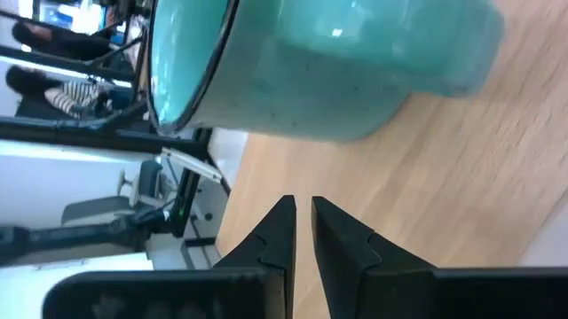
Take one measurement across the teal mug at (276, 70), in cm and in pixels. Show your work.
Physical span ≈ 14.4 cm
Opposite edges: (148, 70), (489, 70)
Span in pixels = 489 − 148 = 341 px
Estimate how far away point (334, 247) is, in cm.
7.9
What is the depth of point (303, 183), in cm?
18.8
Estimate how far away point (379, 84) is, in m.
0.112
